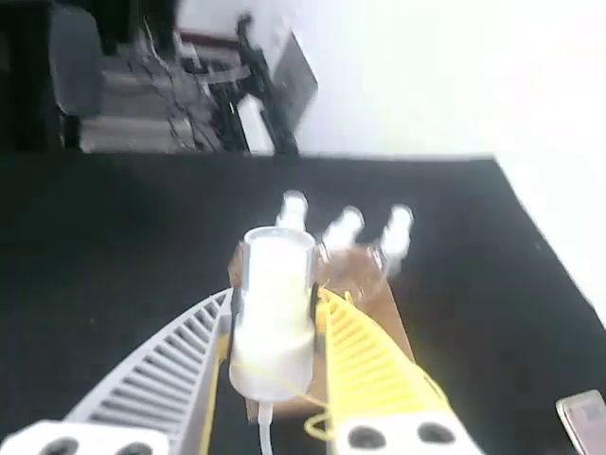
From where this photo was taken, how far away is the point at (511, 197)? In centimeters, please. 71cm
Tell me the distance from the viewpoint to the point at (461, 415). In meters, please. 0.45m
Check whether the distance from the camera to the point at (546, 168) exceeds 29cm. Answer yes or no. yes
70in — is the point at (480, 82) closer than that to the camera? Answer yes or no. yes
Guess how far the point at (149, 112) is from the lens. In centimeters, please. 157cm
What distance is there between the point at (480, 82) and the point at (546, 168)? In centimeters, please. 21cm
